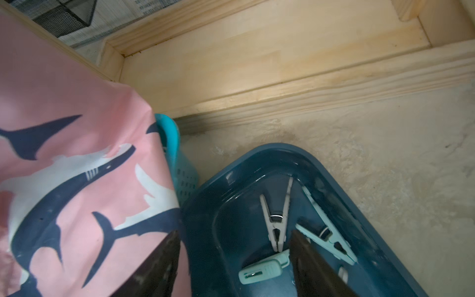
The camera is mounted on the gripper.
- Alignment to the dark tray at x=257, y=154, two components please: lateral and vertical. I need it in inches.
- Right: 0.9 inches, up: 0.2 inches.
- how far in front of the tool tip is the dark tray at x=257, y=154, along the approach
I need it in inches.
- 3.5 inches.
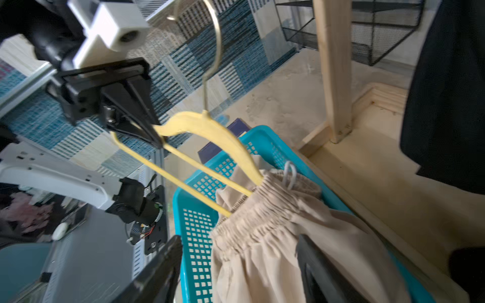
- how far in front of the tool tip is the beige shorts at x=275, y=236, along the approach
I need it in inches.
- 1.8 inches.
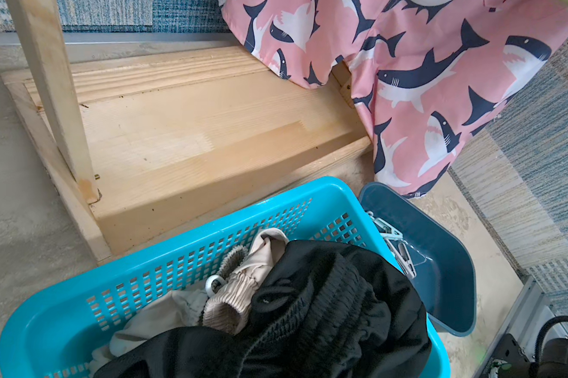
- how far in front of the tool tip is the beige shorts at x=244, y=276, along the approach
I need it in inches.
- 5.9 inches.
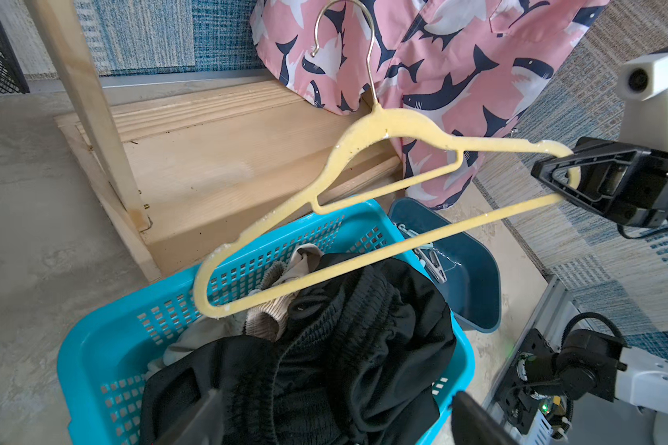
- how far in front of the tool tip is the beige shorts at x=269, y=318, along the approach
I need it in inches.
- 5.4 inches.
